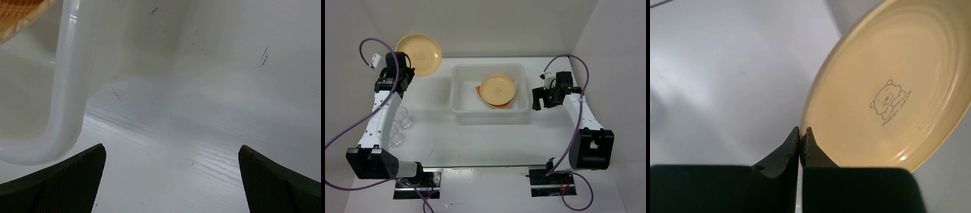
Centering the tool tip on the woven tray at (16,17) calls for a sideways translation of 13.4 cm to the left.
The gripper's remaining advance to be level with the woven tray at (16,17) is 11.0 cm.
